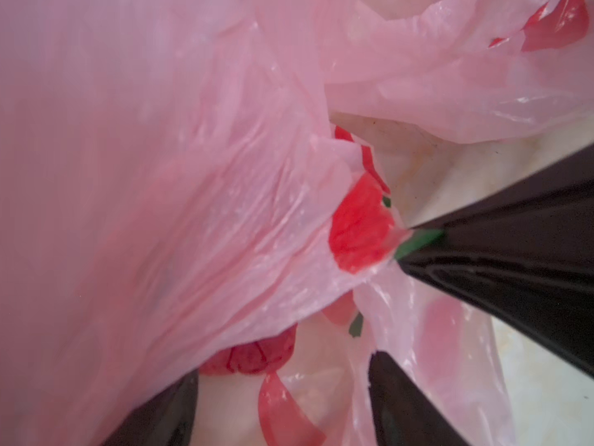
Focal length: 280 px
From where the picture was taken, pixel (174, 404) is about 7.8 centimetres away.
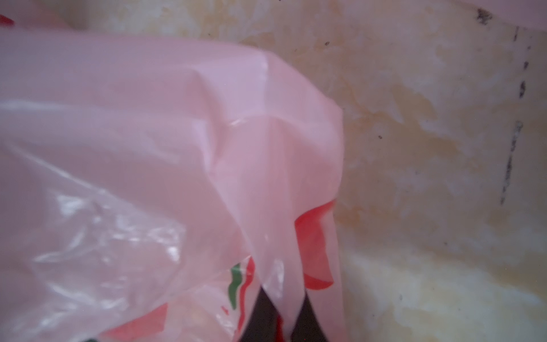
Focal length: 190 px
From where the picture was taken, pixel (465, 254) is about 10.6 centimetres away.
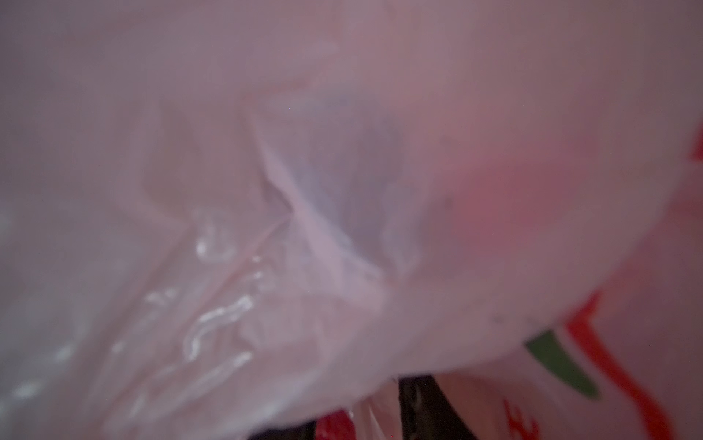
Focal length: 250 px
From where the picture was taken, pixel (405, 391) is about 8.4 centimetres away.
